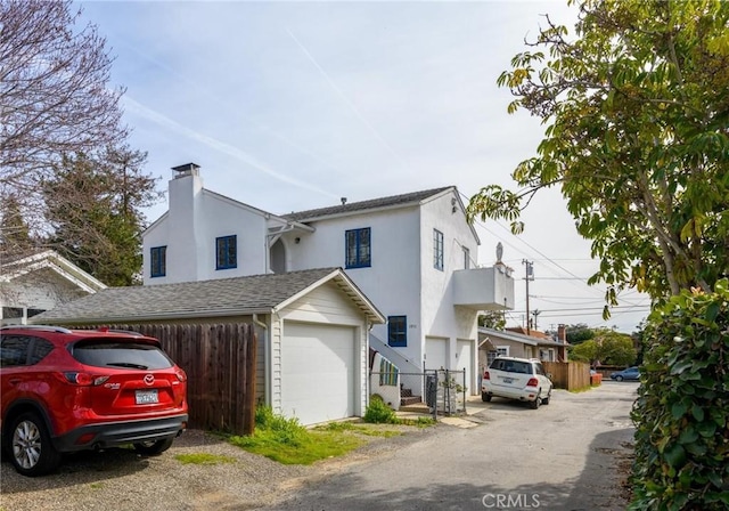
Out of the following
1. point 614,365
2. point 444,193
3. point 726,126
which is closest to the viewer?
point 726,126

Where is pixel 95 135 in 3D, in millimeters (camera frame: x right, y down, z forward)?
(-4455, -1987, 9461)

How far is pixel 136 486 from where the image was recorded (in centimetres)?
735

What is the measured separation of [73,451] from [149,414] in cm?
100

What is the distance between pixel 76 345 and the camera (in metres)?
7.53

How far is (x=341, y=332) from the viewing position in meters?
14.7

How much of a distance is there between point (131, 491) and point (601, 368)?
2191 inches

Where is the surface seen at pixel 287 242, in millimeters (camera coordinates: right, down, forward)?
(-3078, -524, 22906)

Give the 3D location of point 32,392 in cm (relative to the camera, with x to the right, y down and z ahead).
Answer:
(-429, 177, 739)

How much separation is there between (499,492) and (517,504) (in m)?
0.61

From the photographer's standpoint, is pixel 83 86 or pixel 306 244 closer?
pixel 83 86

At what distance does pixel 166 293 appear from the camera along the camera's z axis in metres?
15.5

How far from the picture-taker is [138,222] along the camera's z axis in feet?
118

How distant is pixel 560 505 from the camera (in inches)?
280

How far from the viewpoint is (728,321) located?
3.97 m

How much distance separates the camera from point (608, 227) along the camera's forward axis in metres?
8.09

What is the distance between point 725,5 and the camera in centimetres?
583

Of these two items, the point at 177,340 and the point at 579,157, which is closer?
the point at 579,157

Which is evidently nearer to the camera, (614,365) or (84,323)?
(84,323)

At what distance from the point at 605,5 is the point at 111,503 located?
8.94m

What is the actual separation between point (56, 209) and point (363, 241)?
12.6m

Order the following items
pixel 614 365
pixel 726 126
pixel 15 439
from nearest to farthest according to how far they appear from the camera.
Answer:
pixel 726 126 → pixel 15 439 → pixel 614 365

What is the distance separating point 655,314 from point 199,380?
8.89m
